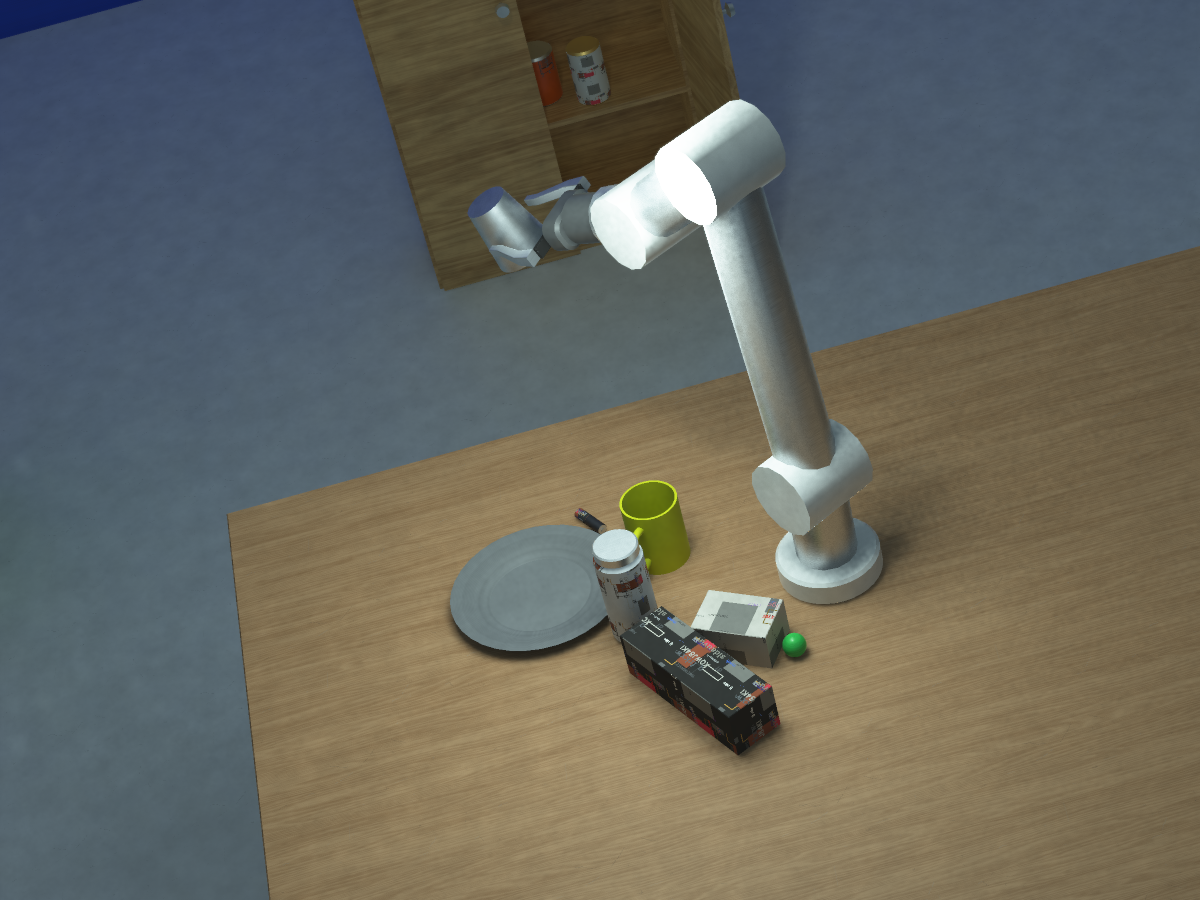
Query: Now find how far the ball @ <794, 644> is from the box @ <700, 680>.
Result: 0.14 m
Query: Compute the depth of the plate @ <530, 589> in camera coordinates.
Result: 3.43 m
Query: For this image, determine the depth of point <747, 685>.
Result: 3.14 m
Query: How far do you reckon the mug @ <656, 525> is from the plate @ <530, 589>?
Result: 0.19 m
Query: I want to know how far the mug @ <656, 525> is from the camera.
Result: 3.35 m
Query: What's the as-the-crow-flies distance from point <969, 807> to point <101, 168>?
Result: 3.51 m
Query: Could you check which is nearer to the camera, the ball @ <794, 644> or point <427, 146>?
Result: The ball @ <794, 644>
Query: What is the depth value of the box @ <700, 680>?
Result: 3.16 m
